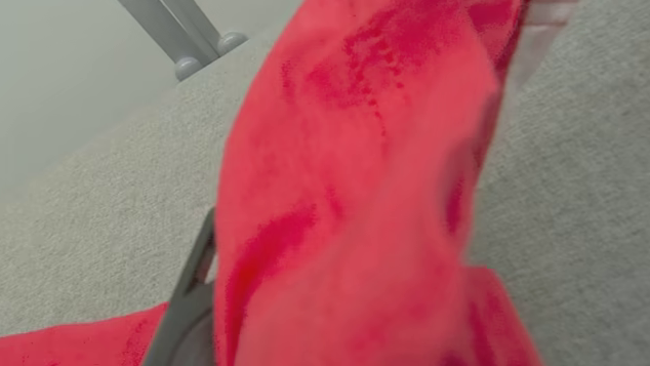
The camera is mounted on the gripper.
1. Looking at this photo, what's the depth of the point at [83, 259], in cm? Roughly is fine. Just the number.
26
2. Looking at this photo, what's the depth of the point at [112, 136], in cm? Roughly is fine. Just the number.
35
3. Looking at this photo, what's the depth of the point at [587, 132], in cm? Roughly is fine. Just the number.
17
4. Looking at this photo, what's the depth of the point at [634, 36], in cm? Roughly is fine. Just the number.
19
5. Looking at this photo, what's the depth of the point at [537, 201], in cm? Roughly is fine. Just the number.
17
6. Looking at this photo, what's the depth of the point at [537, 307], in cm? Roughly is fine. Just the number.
15
